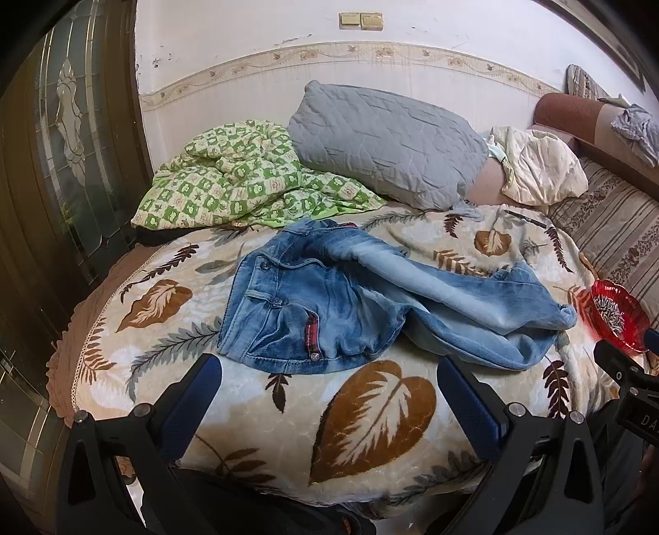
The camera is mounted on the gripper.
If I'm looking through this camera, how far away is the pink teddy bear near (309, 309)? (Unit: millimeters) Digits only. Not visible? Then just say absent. absent
need distance the plush leaf-print blanket near (370, 415) to the spot at pixel (259, 496)
(Unit: millimeters) Digits only. Not visible? Then just say absent. 148
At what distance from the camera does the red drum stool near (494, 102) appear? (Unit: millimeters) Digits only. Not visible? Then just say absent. absent
how about the spot at pixel (407, 438), is it farther than 400 mm from the camera
Write 1 for yes and 0 for no. 0
Need depth of the spot at pixel (298, 274) from the camera. (Unit: millimeters) Digits only. 389
